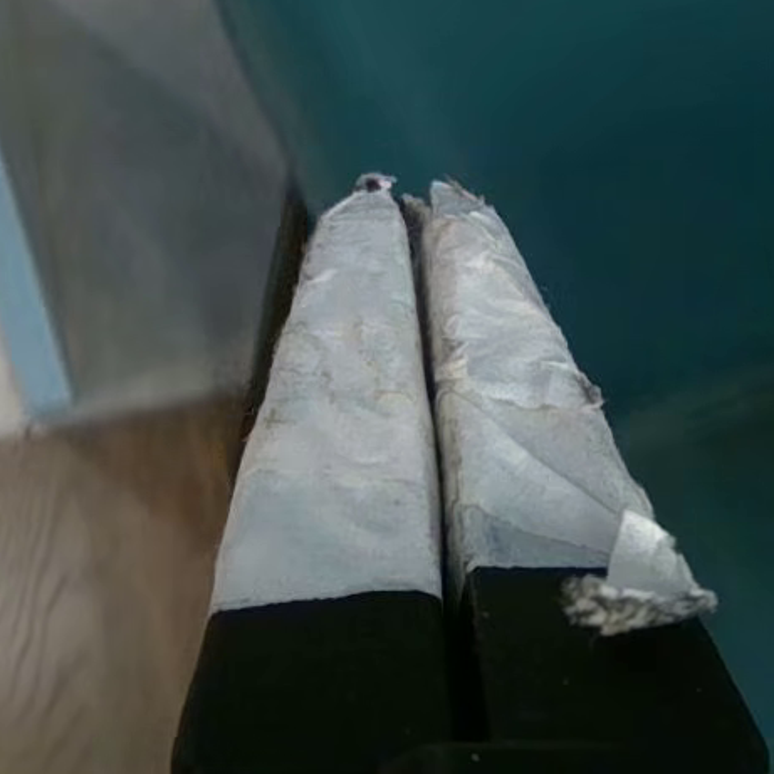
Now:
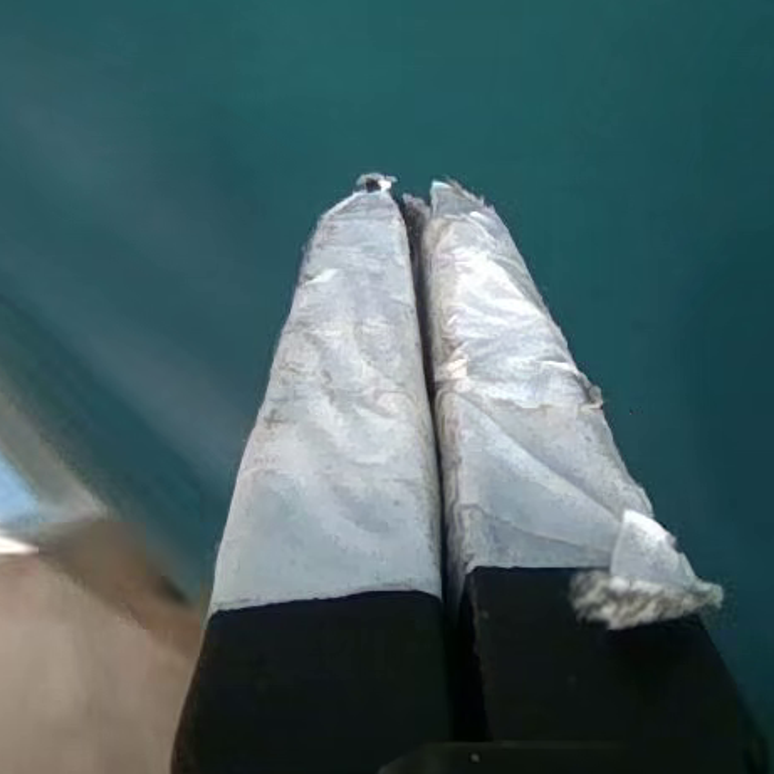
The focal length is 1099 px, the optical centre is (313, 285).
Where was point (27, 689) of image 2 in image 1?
[44, 545]
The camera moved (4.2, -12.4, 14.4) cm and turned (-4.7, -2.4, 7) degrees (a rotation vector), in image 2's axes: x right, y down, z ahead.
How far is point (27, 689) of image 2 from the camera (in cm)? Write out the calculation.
Same point in image 1: (44, 545)
Lens distortion: small
Corrected for the turn = (44, 545) rotated by (4.7, 2.4, -7) degrees = (124, 477)
Disparity in y = 477 - 689 = -212 px
Pixels from centre = 477 - 285 = 192 px
Depth = (focal length * move down - pixels from centre * move ahead) / disparity = (1099 * (-12.4) - 192 * 14.4) / (-212) = (-13627.6 - 2764.8) / (-212) = -16392.4 / (-212) = 77.3 cm
